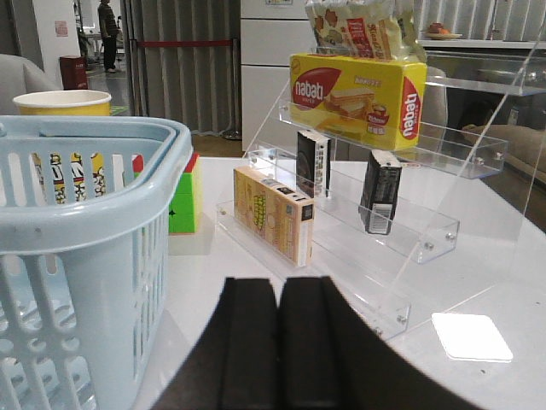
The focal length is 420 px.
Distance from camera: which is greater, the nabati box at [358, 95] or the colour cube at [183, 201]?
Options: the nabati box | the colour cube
the colour cube
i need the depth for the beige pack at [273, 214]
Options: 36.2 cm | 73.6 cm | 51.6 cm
51.6 cm
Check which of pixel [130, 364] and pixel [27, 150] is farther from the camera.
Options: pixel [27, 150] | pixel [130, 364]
pixel [27, 150]
